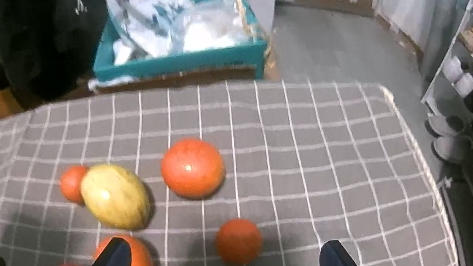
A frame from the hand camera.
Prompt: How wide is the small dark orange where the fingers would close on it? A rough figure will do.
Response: 2 inches

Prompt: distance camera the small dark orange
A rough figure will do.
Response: 9 inches

